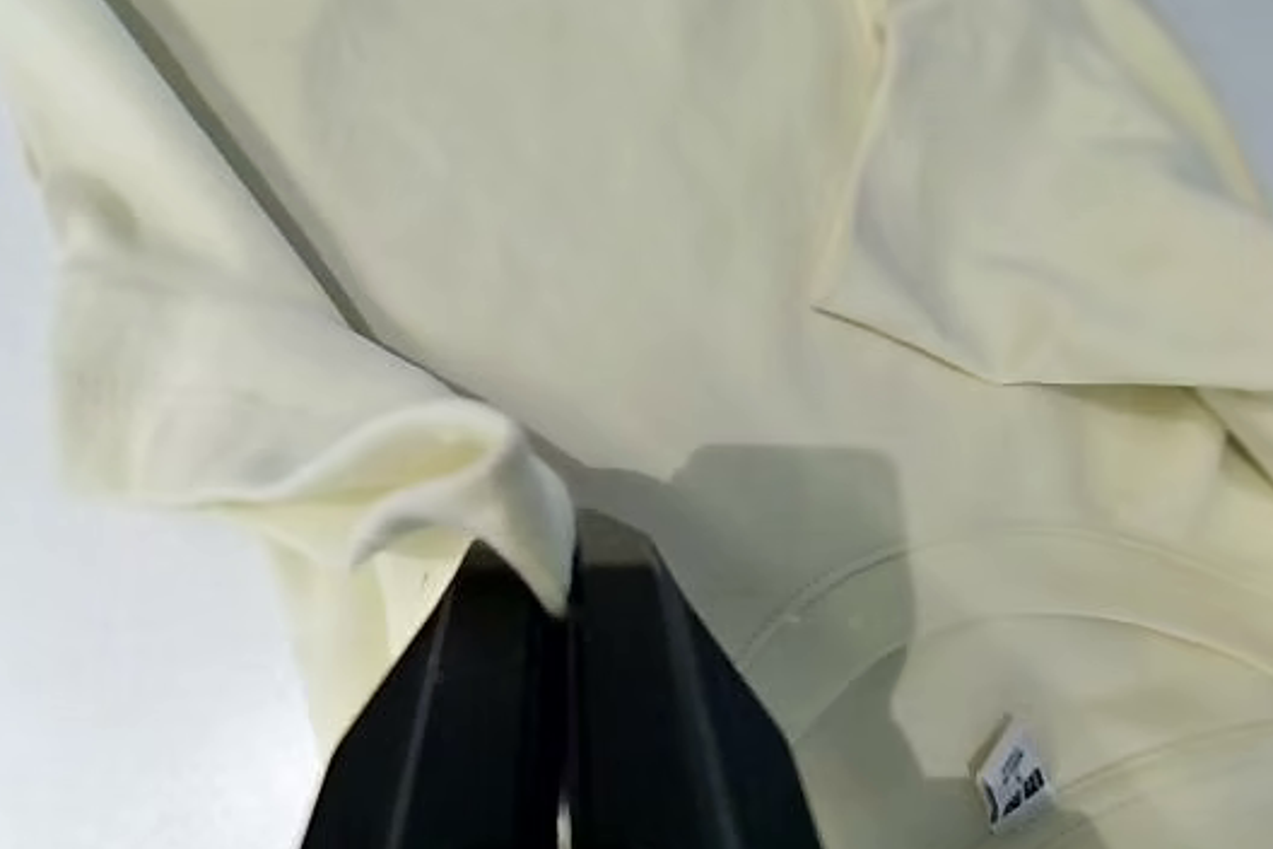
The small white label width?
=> 1.4 cm.
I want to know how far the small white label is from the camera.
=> 14.2 cm.
